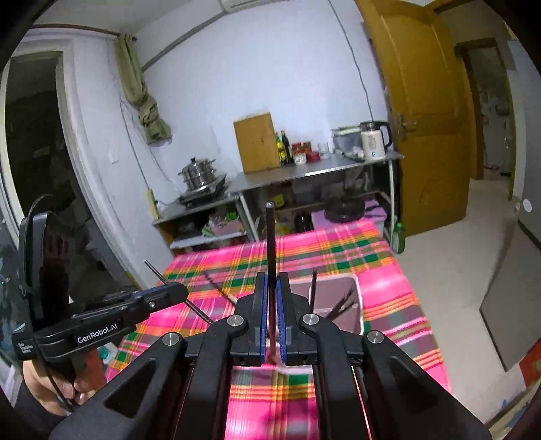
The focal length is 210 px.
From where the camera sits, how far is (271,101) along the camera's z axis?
1.43m

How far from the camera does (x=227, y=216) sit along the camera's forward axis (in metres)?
1.45

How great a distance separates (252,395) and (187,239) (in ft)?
4.87

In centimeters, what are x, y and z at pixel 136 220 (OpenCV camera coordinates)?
(-97.1, -5.2, 128.9)

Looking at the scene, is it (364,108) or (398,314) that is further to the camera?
(364,108)

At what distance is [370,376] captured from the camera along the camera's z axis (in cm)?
5.2

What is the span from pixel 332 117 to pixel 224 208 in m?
1.11

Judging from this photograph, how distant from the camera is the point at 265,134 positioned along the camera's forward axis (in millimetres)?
1507

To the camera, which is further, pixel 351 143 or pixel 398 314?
pixel 351 143

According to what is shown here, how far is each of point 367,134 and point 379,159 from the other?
173 mm

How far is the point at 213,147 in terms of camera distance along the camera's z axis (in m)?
1.65

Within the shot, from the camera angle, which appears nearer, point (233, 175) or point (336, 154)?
point (336, 154)

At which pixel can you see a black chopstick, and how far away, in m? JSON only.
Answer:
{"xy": [270, 237], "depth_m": 0.102}

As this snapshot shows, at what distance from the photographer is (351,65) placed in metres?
1.19

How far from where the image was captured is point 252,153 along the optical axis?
5.241ft

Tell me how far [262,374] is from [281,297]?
32.0 cm

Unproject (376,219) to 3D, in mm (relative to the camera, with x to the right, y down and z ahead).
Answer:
(745, -57, 1317)

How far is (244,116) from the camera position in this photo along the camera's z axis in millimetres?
1506
